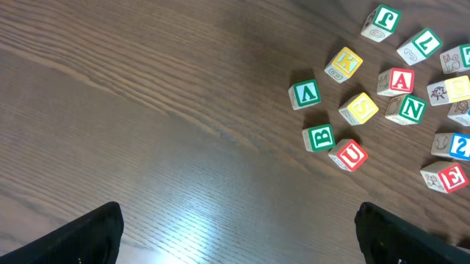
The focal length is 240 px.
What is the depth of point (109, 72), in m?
0.340
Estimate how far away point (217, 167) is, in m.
0.332
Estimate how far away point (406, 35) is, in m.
0.334
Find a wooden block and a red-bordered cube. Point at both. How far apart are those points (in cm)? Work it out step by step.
Wooden block: pixel (420, 47), depth ≈ 30.3 cm
Red-bordered cube: pixel (348, 154), depth ≈ 29.9 cm
Offset in the image plane ≈ 16.7 cm
Depth offset = 30.3 − 29.9 = 0.4 cm
Total distance = √(offset in the image plane² + depth offset²) = √(16.7² + 0.4²) = 16.7 cm
